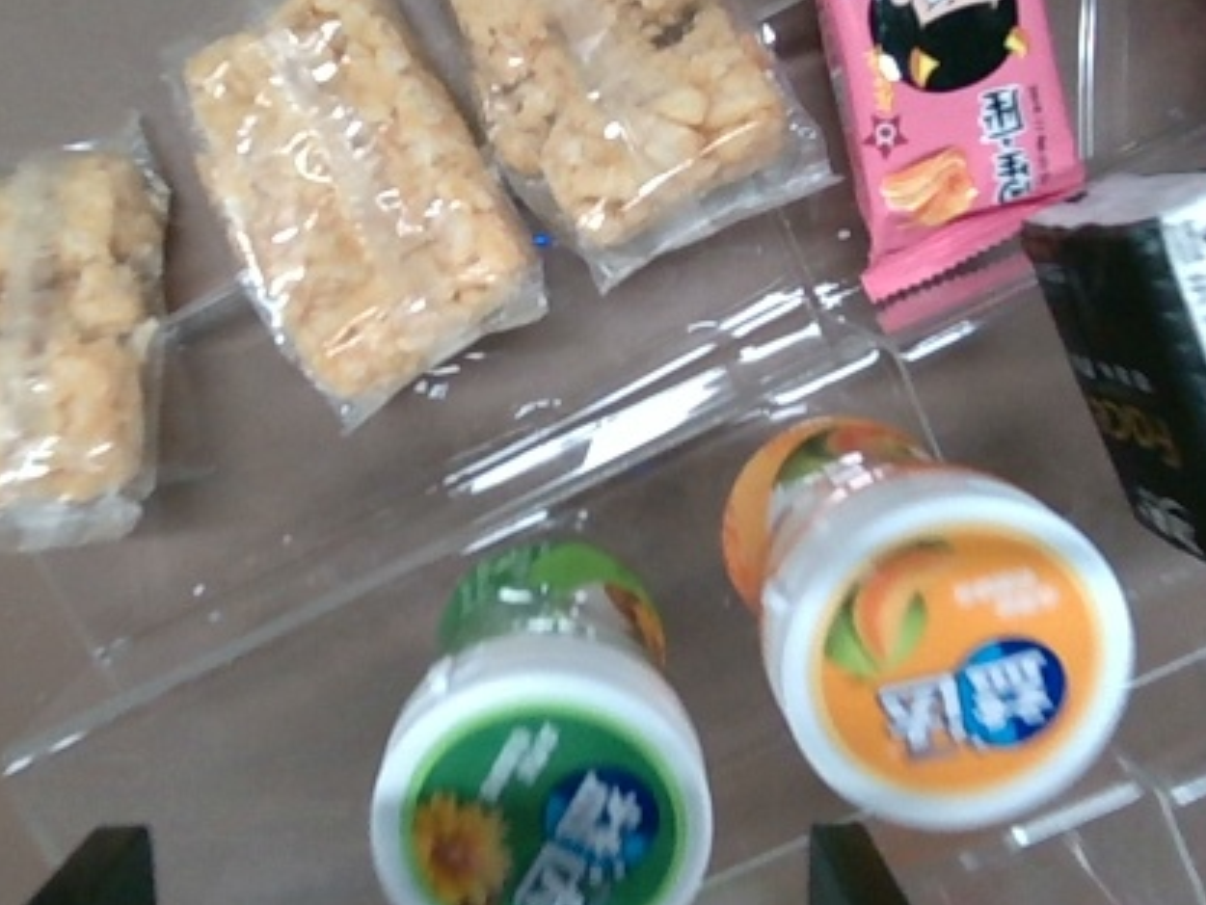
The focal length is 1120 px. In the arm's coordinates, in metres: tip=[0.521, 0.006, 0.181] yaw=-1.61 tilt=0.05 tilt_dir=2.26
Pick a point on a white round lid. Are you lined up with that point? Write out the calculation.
White round lid: at (944, 623)
Where the gripper would land: (504, 776)
Gap right in the picture ~ 0.066 m
Gap up in the picture ~ 0.025 m
Picture right, in the arm's axes = (cos(yaw), sin(yaw)) = (cos(-1.61), sin(-1.61)) = (-0.039, -0.999)
Picture up, in the arm's axes = (-sin(yaw), cos(yaw)) = (0.999, -0.039)
Move = gap right * picture right + gap up * picture up = 0.066 * (-0.039, -0.999) + 0.025 * (0.999, -0.039) = (0.022, -0.067) m
Target = tip + move = (0.521, 0.006) + (0.022, -0.067) = (0.543, -0.061) m
Length of the move = sqrt(0.022**2 + (-0.067)**2) = 0.071 m
Lined up (within 0.02 m)? 0.071 >= 0.02, so no
